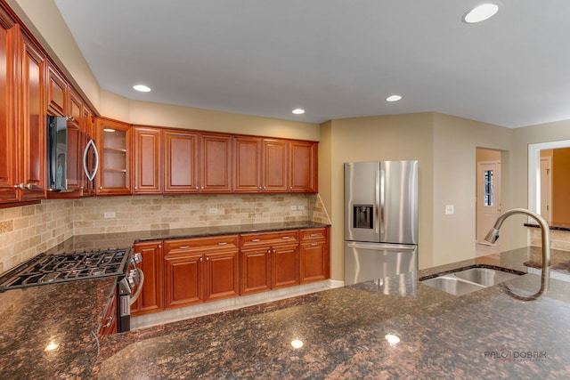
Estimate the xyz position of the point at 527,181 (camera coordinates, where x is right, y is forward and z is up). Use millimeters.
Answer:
(4094, 4703, 135)

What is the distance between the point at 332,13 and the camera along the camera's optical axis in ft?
5.55

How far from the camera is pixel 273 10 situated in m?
1.67

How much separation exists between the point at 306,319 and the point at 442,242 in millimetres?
3596

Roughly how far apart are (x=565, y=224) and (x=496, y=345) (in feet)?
7.46

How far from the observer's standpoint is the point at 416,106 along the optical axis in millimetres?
3510

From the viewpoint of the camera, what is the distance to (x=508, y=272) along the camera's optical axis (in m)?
1.58

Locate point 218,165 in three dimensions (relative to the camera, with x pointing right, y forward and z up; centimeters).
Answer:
(-87, 367, 32)

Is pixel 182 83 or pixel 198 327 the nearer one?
pixel 198 327

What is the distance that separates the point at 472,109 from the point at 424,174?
1.05m

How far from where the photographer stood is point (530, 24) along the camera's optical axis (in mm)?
1808

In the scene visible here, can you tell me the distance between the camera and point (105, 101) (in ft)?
9.70

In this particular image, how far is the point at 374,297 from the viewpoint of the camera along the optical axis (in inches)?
44.0

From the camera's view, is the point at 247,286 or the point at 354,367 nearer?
the point at 354,367

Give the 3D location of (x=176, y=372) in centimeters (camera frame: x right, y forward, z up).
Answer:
(-24, 63, -41)

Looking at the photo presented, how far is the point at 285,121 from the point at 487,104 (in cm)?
263

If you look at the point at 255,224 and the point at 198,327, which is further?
the point at 255,224

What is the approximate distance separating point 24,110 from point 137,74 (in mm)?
1491

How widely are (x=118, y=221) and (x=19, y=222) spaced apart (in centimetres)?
143

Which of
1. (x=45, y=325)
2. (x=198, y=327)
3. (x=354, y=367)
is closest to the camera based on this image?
(x=354, y=367)

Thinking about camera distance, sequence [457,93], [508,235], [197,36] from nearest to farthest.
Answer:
[197,36], [457,93], [508,235]

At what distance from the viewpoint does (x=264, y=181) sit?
398cm

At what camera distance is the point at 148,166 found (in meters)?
3.29
